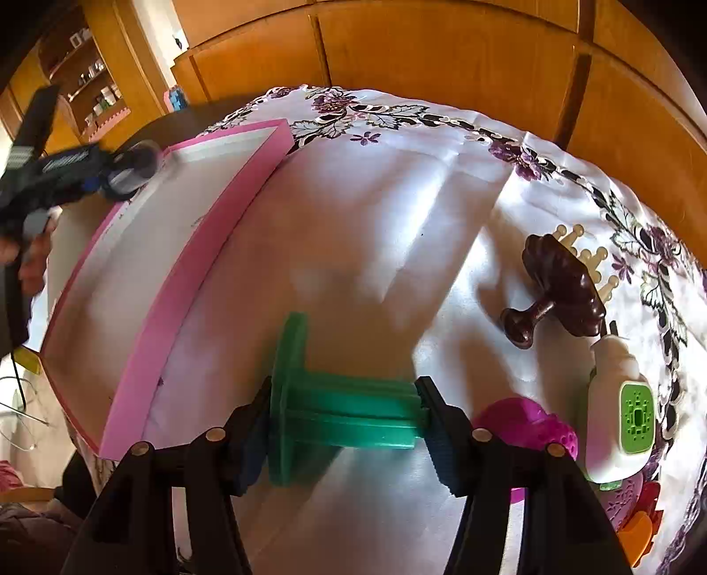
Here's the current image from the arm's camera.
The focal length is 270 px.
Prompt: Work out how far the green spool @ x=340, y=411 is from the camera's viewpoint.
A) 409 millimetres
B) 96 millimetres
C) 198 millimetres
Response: B) 96 millimetres

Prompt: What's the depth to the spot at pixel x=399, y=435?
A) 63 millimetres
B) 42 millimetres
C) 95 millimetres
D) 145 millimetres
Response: C) 95 millimetres

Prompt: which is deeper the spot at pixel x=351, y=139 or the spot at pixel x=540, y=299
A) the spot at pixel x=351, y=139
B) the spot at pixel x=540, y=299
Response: A) the spot at pixel x=351, y=139

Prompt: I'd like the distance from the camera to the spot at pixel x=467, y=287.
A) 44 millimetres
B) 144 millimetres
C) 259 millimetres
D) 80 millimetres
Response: B) 144 millimetres

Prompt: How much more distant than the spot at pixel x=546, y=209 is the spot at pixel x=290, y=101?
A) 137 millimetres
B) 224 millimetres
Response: A) 137 millimetres

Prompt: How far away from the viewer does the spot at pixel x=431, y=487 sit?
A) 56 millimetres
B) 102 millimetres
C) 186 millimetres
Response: B) 102 millimetres

